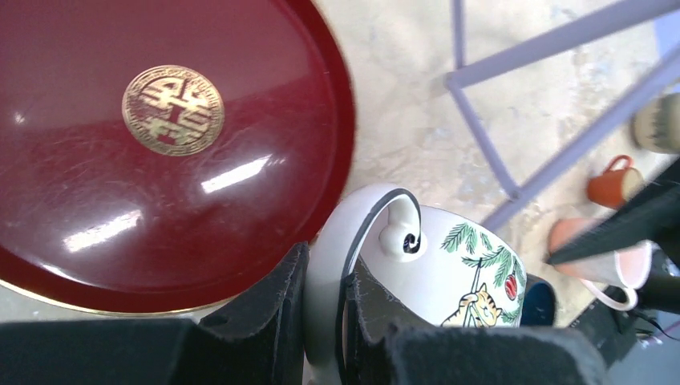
[request] Is the spot at (x=346, y=128) at a shallower depth than the spot at (x=74, y=191)?
[reply] No.
[request] Would you say the spot at (x=508, y=104) sits under 320 mm away from the camera?
[reply] No.
[request] Has the spot at (x=534, y=161) got more than 700 mm of space between it and the camera?
[reply] No.
[request] Which sits further from the lens, the spot at (x=252, y=95) or the spot at (x=38, y=163)?
[reply] spot at (x=252, y=95)
[request] Could you estimate how far the spot at (x=107, y=188) is from the camera (millimeters)?
[reply] 246
